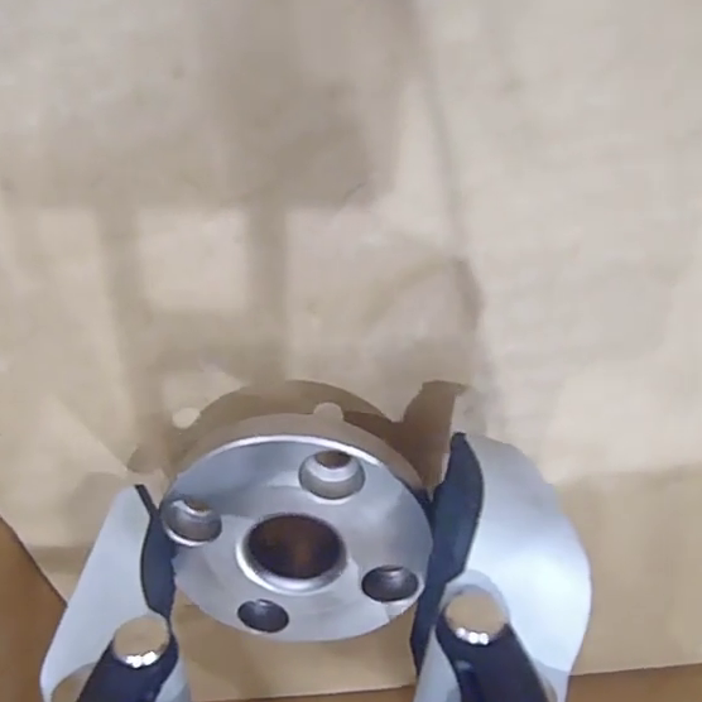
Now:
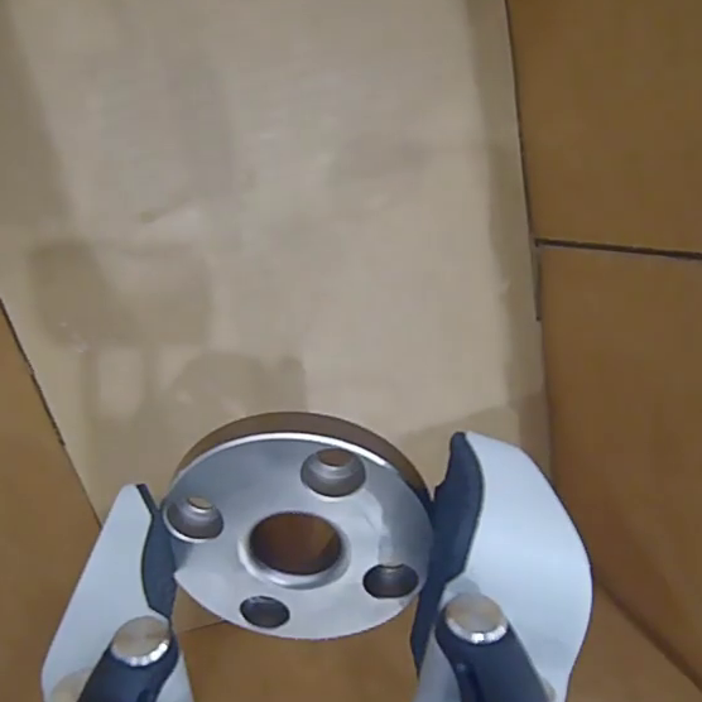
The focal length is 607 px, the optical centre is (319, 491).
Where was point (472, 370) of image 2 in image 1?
out of view
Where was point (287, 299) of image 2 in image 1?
[386, 167]
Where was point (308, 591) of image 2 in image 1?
moved
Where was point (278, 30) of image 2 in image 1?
out of view
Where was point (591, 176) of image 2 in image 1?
out of view
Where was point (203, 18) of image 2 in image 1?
out of view
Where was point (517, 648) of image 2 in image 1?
on the gripper
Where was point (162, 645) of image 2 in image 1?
on the gripper
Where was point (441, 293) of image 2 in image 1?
out of view
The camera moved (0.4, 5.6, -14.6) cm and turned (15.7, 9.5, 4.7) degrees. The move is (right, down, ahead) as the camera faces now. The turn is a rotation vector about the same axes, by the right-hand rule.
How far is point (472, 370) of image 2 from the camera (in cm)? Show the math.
Match in image 1: out of view, so can't triangulate
Estimated depth ≈ 27.3 cm
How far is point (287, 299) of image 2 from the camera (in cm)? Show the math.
Match in image 1: (386, 167)
Lens distortion: small
Corrected for the turn = (386, 167) rotated by (-15.7, -9.5, -4.7) degrees = (265, 358)
Parallax in y = 358 - 299 = 59 px
Pixels from centre = 358 - 491 = -133 px
Depth = (focal length * move down - pixels from centre * move ahead) / parallax = (607 * 5.6 - (-133) * (-14.6)) / 59 = (3399.2 - 1941.8) / 59 = 1457.4 / 59 = 24.7 cm
